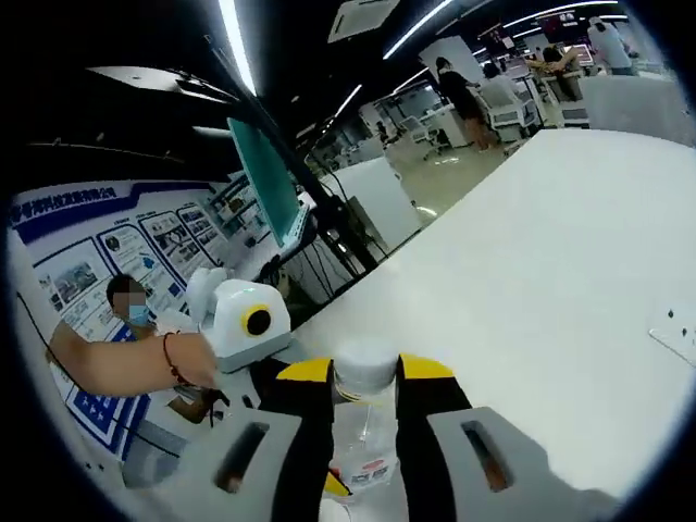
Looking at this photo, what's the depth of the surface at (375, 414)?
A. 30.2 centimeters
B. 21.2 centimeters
B
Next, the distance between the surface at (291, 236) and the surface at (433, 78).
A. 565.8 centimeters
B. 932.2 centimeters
A
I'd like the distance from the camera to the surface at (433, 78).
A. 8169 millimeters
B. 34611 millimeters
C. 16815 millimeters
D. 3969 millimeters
D
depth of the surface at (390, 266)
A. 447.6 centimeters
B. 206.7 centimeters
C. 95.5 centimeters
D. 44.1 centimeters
D
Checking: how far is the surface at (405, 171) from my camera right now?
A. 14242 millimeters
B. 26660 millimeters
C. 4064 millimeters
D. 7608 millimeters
C
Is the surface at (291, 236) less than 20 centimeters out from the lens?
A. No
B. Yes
A
